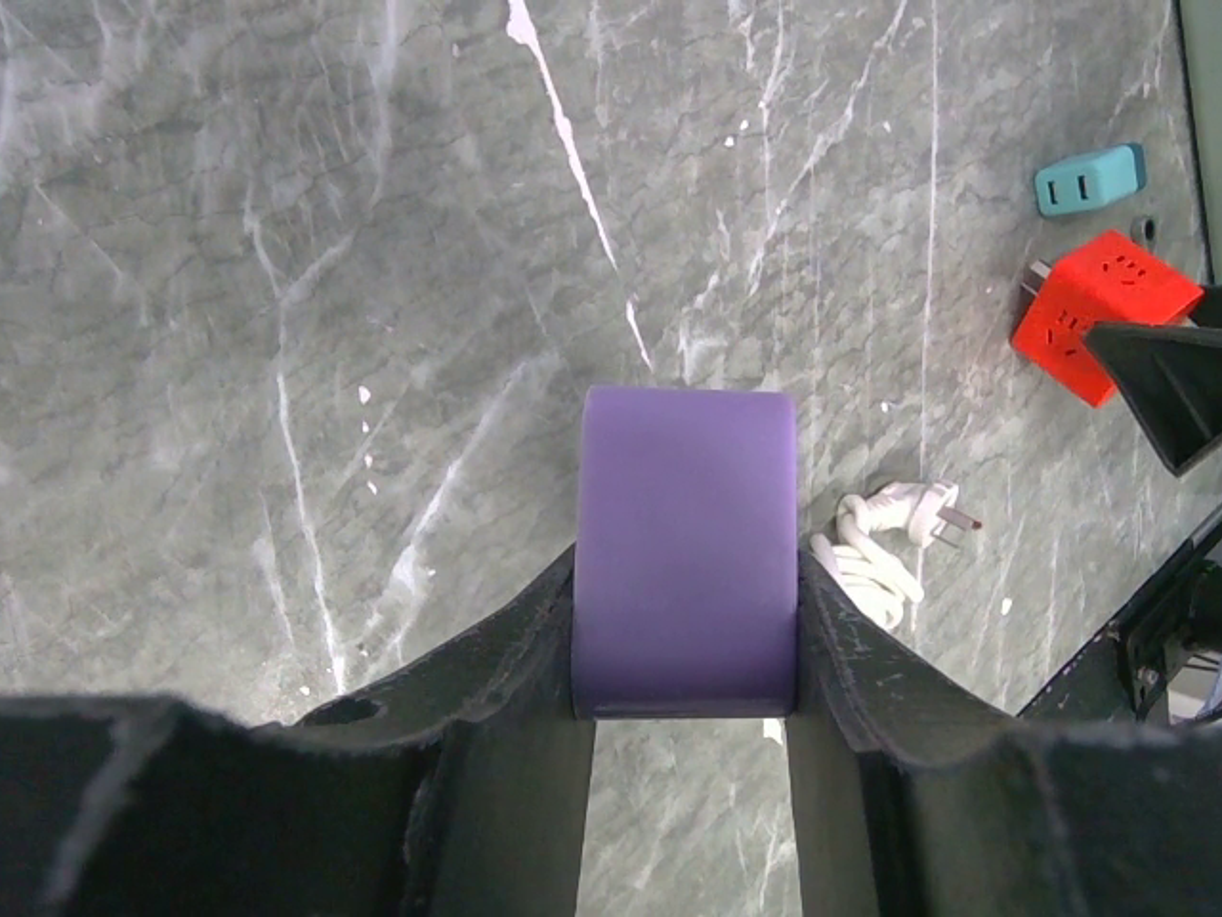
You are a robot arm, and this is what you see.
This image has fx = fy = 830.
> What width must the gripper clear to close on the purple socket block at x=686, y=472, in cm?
3.1 cm
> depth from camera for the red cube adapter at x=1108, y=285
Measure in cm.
40.8 cm
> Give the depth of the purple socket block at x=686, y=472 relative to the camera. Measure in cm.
12.0 cm
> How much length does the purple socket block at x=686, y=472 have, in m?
0.047 m
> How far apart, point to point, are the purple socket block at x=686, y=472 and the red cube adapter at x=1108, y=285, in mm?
359 mm
